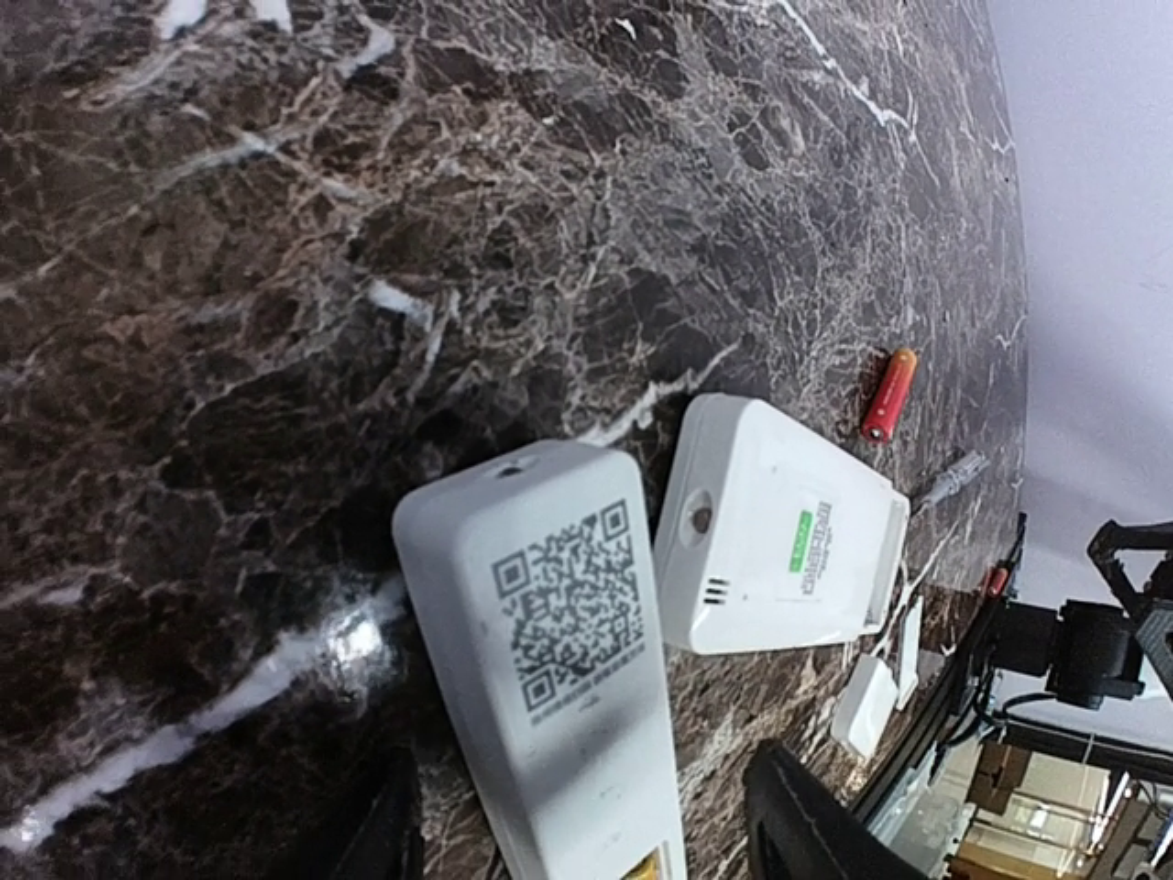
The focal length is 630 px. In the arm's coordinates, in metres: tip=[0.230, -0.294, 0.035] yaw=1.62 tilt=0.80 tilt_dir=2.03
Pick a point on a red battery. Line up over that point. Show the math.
Red battery: pixel (882, 420)
Where the gripper would land: (576, 770)
Offset right in the picture ≈ 0.155 m
Offset up in the picture ≈ 0.045 m
Picture right, in the arm's axes = (cos(yaw), sin(yaw)) = (cos(1.62), sin(1.62)) = (-0.049, 0.999)
Picture up, in the arm's axes = (-sin(yaw), cos(yaw)) = (-0.999, -0.049)
Move = offset right · picture right + offset up · picture up = 0.155 · (-0.049, 0.999) + 0.045 · (-0.999, -0.049) = (-0.053, 0.153) m
Goal = tip + move = (0.230, -0.294) + (-0.053, 0.153) = (0.177, -0.141) m
Distance to move = √((-0.053)² + 0.153²) = 0.162 m
Lined up before moving (within 0.02 m)? 0.162 ≥ 0.02, so no
